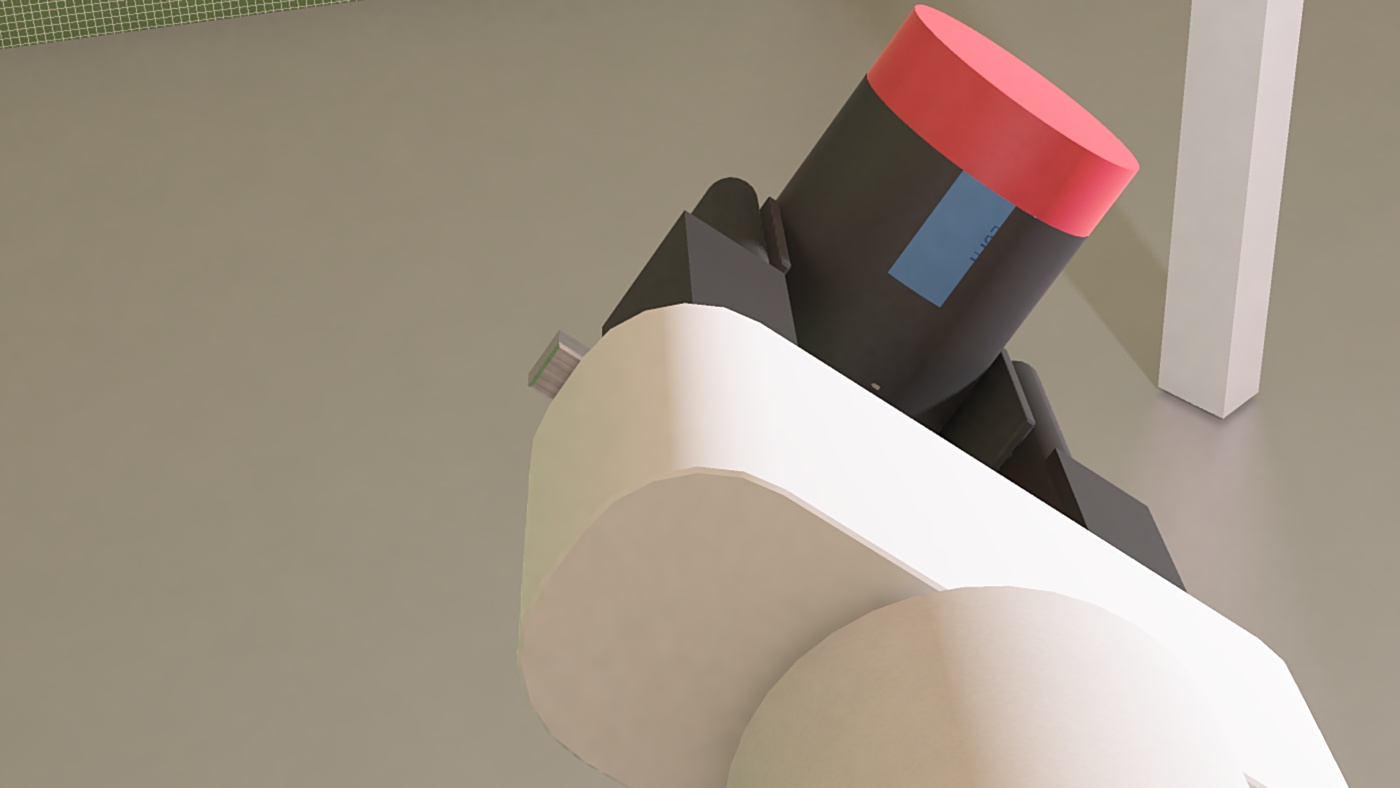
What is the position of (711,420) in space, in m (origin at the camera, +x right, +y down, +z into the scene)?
(0.001, 0.003, 0.338)

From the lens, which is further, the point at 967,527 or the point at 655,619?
the point at 967,527

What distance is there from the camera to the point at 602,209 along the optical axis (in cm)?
236.3

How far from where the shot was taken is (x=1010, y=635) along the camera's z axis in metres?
0.314

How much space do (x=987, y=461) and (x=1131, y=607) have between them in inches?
4.34

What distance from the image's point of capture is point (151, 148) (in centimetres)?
246.8

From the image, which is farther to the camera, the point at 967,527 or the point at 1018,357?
the point at 1018,357

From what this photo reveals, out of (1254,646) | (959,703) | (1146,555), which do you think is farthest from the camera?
(1146,555)

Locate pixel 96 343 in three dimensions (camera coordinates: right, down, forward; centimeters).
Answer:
(-49.4, -4.1, 222.3)

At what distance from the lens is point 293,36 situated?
2.628 metres

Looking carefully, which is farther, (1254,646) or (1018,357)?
(1018,357)

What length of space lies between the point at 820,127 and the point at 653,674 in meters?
2.150

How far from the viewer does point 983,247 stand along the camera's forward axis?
0.478 meters

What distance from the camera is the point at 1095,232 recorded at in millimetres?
2311

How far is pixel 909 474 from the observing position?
0.362 m

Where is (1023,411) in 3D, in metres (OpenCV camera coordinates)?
(0.057, 0.003, 0.479)

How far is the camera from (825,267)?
1.587 ft

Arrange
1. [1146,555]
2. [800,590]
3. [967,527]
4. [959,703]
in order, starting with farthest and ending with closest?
1. [1146,555]
2. [967,527]
3. [800,590]
4. [959,703]

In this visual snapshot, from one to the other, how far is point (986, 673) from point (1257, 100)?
1.674m

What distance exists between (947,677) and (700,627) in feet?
0.122

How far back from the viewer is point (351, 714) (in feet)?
6.100

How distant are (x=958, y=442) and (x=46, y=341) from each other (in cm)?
182.4

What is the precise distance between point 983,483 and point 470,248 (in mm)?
1959
